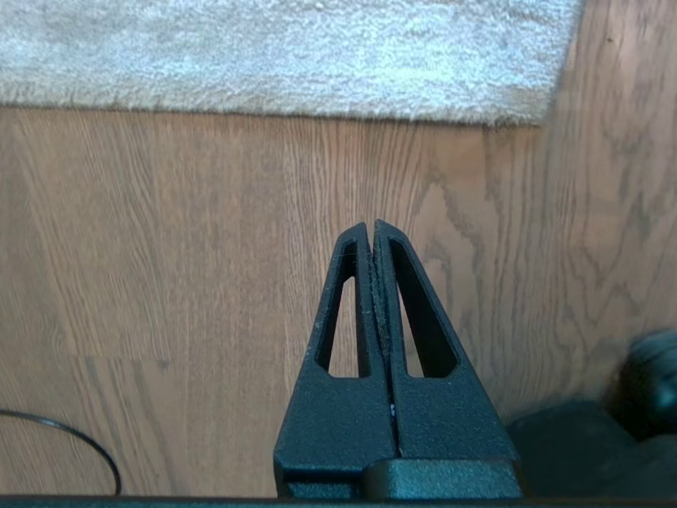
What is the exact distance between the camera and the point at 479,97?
1.237 ft

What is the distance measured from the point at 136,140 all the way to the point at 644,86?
17.87 inches

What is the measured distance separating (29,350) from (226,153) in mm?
346

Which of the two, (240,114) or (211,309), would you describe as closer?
(240,114)

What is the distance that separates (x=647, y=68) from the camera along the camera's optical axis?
389mm

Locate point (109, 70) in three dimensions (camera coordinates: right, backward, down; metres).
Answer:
(-0.197, -0.388, -0.158)

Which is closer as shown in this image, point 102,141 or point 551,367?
point 102,141

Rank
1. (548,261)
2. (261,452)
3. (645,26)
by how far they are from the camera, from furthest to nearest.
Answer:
(261,452)
(548,261)
(645,26)

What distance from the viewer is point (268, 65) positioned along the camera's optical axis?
38.4cm

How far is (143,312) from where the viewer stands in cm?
49.8

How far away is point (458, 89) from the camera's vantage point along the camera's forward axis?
376mm

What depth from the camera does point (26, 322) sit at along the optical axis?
509mm

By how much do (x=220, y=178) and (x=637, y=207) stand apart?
39.9 cm

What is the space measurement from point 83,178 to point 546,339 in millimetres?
508

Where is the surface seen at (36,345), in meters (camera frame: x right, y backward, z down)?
(-0.354, -0.521, 0.107)

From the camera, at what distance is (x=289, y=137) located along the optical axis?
0.419 meters

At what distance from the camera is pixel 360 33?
1.226 feet

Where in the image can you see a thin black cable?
[16, 415]
